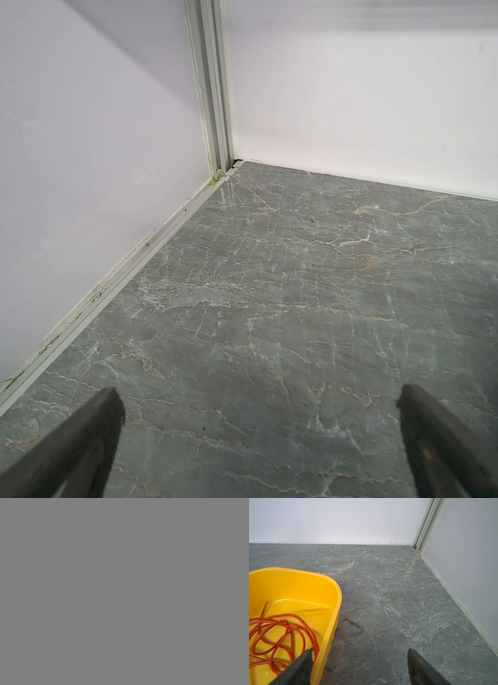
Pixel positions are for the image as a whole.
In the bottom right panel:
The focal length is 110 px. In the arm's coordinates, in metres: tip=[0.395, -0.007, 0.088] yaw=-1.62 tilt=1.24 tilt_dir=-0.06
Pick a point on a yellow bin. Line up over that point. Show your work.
Yellow bin: at (295, 570)
Going straight down, the gripper lands at: (357, 674)
Offset right in the image: about -0.102 m
Offset up in the image: about 0.119 m
Image right, in the arm's axes = (cos(yaw), sin(yaw)) = (cos(-1.62), sin(-1.62)) = (-0.049, -0.999)
Image up, in the arm's axes = (-sin(yaw), cos(yaw)) = (0.999, -0.049)
Move = offset right * image right + offset up * image up = -0.102 * (-0.049, -0.999) + 0.119 * (0.999, -0.049) = (0.124, 0.096) m
Goal = tip + move = (0.395, -0.007) + (0.124, 0.096) = (0.519, 0.089) m
Length of the move = sqrt(0.124^2 + 0.096^2) = 0.157 m
Already lined up (within 0.02 m)? 0.157 >= 0.02, so no
